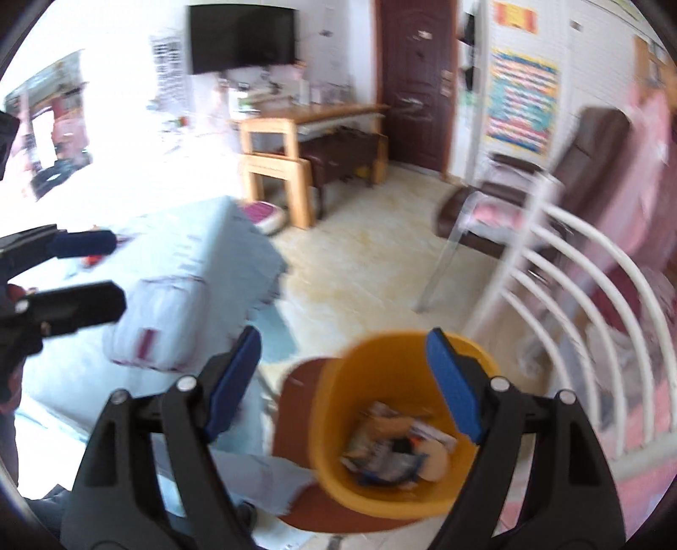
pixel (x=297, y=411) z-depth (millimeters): 432
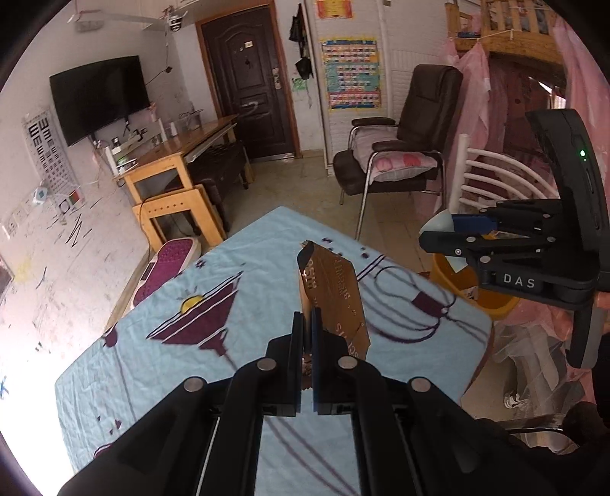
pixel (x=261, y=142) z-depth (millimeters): 2514
